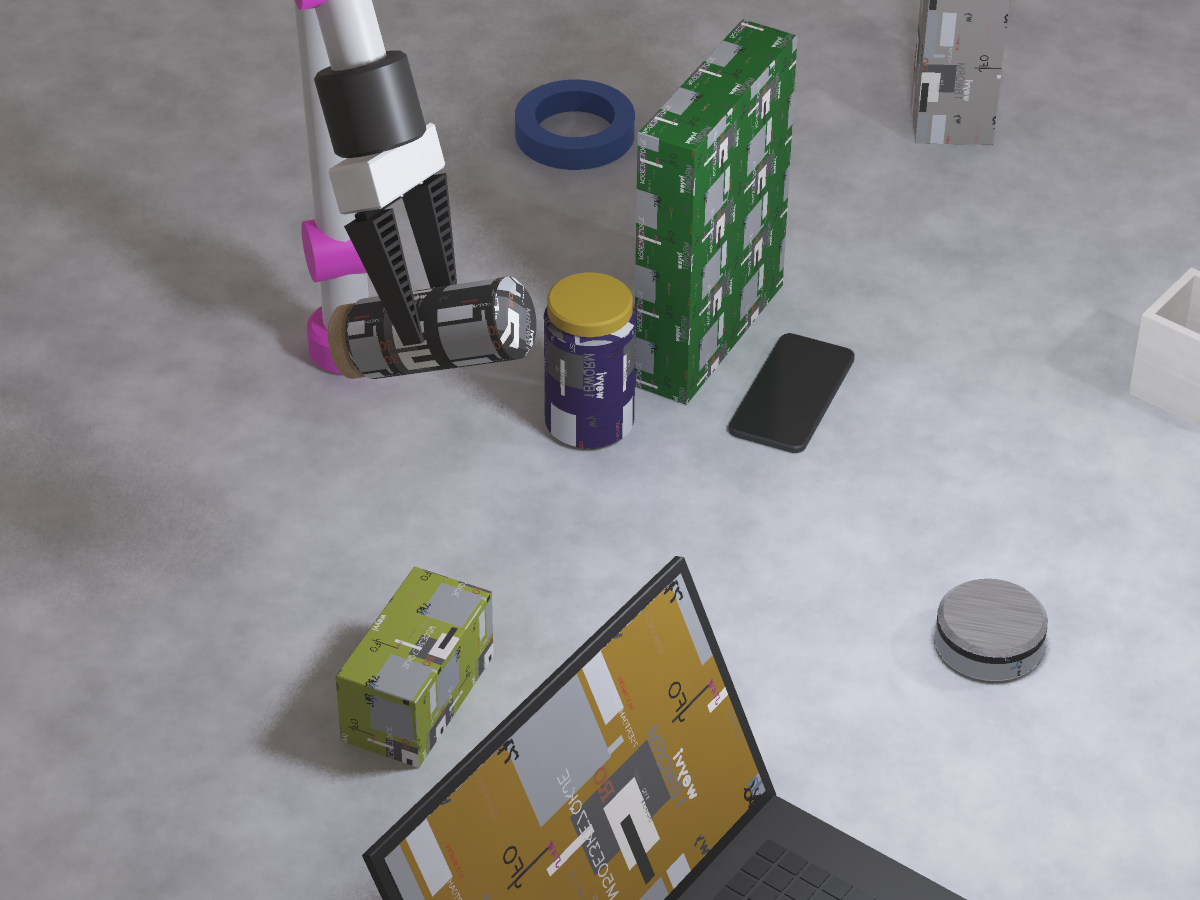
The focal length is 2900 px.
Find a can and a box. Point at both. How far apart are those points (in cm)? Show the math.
Can: pixel (991, 629), depth ~ 222.8 cm
Box: pixel (415, 666), depth ~ 214.5 cm
Offset in the image plane ~ 43.8 cm
Depth offset = 222.8 - 214.5 = 8.3 cm
Total distance = sqrt(offset in the image plane**2 + depth offset**2) = sqrt(43.8**2 + 8.3**2) = 44.6 cm
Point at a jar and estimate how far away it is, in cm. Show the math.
Position in the image: (445, 328)
Edge pixels: (328, 344), (535, 314)
Apparent size = sqrt((535 - 328)**2 + (344 - 314)**2) = 209 px
Actual size ~ 15.6 cm
Depth = focal length * actual size / apparent size = 2900 * 15.6 / 209 = 216.5 cm
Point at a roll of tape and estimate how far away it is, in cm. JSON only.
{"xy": [574, 147], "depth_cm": 271.3}
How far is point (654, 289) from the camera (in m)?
2.411
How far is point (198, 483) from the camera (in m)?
2.399
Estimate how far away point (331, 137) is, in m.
2.071
